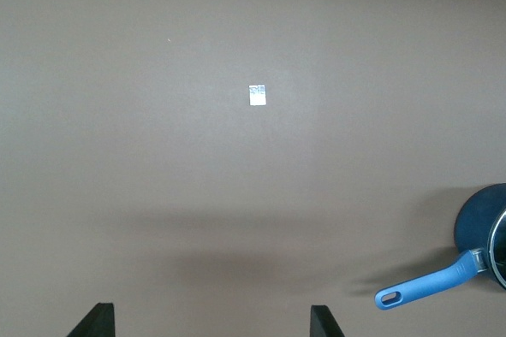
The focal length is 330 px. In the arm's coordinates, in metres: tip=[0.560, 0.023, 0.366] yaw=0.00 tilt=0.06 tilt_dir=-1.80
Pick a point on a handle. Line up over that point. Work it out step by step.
Handle: pixel (426, 286)
Going straight down, the gripper lands at: (231, 191)
Offset right in the image ~ 0.266 m
Offset up in the image ~ -0.119 m
Image right, in the arm's axes = (cos(yaw), sin(yaw)) = (cos(0.00), sin(0.00)) = (1.000, 0.000)
Image up, in the arm's axes = (-sin(yaw), cos(yaw)) = (0.000, 1.000)
Move = offset right * image right + offset up * image up = 0.266 * (1.000, 0.000) + (-0.119) * (0.000, 1.000) = (0.266, -0.119) m
Goal = tip + move = (0.560, 0.023) + (0.266, -0.119) = (0.826, -0.096) m
Distance to move = sqrt(0.266**2 + (-0.119)**2) = 0.291 m
Lined up before the move (within 0.02 m)? 0.291 >= 0.02, so no
